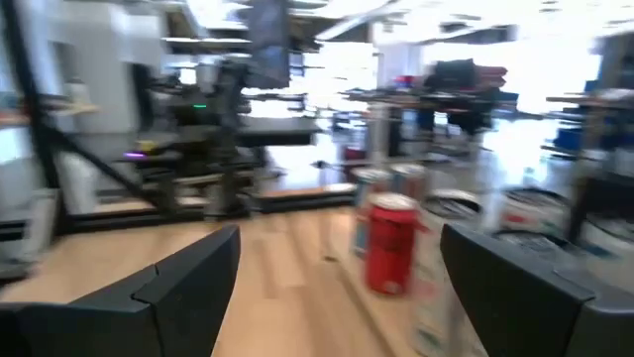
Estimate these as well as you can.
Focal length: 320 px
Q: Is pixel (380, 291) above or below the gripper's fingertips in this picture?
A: Below
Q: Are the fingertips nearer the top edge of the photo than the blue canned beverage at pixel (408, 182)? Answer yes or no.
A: No
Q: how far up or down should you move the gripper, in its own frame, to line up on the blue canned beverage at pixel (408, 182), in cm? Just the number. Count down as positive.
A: 12.1
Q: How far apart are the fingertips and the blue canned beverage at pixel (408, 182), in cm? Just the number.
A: 40.8
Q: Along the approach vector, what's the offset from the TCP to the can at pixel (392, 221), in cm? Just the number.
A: 24.1
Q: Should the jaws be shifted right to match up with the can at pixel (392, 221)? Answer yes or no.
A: Yes
